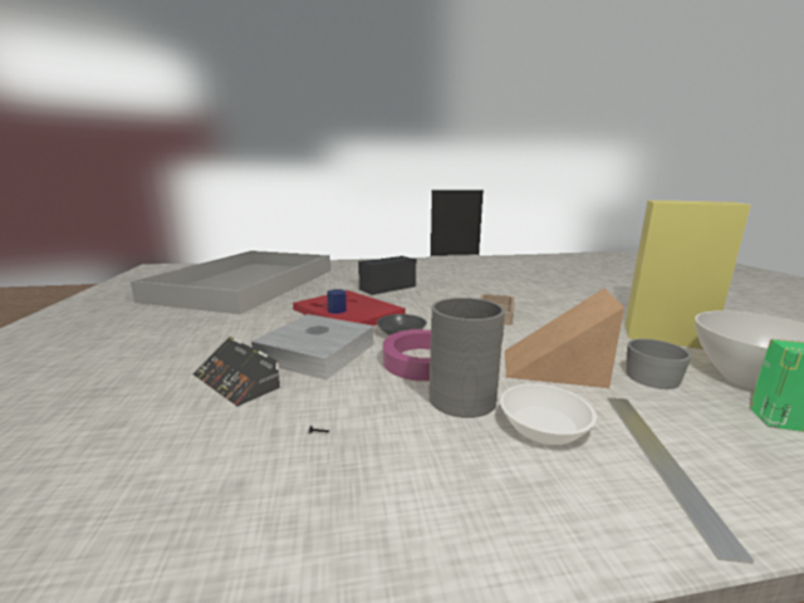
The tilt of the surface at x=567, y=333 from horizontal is 40°.
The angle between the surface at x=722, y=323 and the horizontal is 69°.
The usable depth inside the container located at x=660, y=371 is 3.5cm.
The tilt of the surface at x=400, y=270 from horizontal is 90°.
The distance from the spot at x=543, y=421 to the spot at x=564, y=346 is 10.1cm.
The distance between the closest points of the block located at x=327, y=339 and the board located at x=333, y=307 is 1.8cm.
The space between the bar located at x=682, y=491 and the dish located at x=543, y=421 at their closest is 3.8cm.
